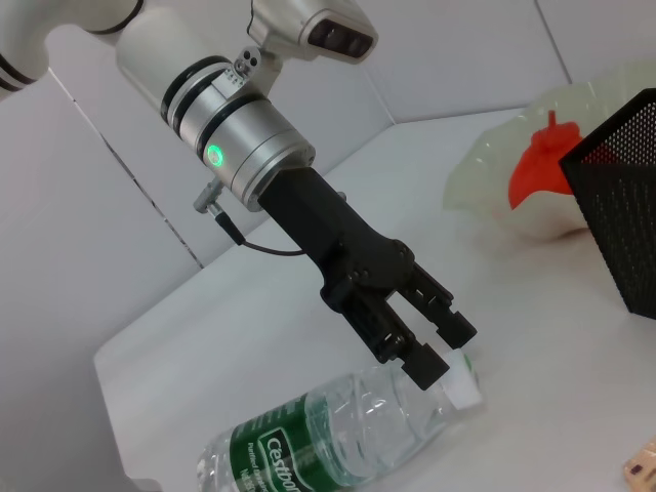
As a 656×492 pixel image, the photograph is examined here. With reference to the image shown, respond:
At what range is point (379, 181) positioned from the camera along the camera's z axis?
0.839 metres

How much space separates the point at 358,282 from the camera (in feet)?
1.173

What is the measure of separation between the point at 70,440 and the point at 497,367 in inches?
29.23

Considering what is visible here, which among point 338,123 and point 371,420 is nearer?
point 371,420

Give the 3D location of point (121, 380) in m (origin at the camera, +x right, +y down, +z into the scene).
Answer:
(-0.253, 0.158, 0.742)

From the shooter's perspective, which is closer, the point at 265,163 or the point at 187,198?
the point at 265,163

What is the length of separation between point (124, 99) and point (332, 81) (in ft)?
1.065

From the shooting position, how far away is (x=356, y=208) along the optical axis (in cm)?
80.2

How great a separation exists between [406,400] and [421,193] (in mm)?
398

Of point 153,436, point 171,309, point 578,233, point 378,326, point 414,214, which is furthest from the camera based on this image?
point 171,309

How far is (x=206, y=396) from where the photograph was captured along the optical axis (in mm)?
586

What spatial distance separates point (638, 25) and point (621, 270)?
0.336 m

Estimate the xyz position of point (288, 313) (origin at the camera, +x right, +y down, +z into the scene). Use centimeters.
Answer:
(-4.8, 6.8, 64.3)

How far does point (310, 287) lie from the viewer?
0.669 metres

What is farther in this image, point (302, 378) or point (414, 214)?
point (414, 214)

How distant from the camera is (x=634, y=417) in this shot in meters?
0.312

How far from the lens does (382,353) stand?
352 mm

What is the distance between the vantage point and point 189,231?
3.109 feet

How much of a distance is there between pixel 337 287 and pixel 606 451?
0.161 m

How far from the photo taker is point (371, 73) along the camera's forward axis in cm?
101.3

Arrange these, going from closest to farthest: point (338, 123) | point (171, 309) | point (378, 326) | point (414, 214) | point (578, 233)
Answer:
point (378, 326), point (578, 233), point (414, 214), point (171, 309), point (338, 123)

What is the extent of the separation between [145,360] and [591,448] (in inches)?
22.52

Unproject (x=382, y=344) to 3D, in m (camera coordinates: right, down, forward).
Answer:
(0.027, 0.055, 0.350)
